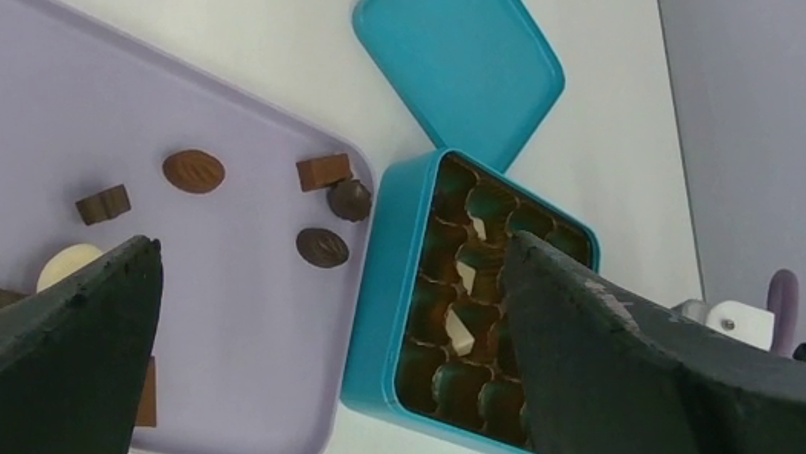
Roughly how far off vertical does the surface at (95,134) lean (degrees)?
90°
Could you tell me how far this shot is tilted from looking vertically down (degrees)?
41°
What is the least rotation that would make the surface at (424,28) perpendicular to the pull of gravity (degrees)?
1°
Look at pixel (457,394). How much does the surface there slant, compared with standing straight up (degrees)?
85°
